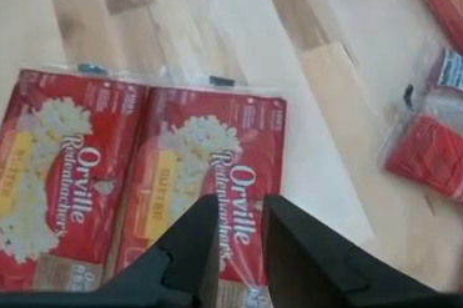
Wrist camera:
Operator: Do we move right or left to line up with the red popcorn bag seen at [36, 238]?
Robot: Left
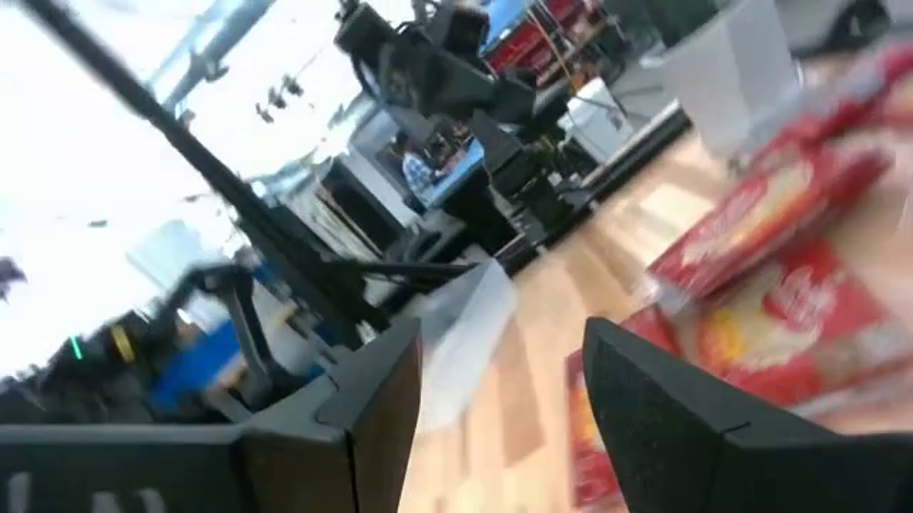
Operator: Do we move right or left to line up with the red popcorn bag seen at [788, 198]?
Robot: Right
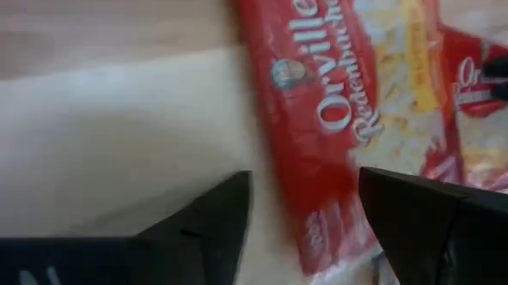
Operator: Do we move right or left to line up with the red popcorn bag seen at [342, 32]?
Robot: Right
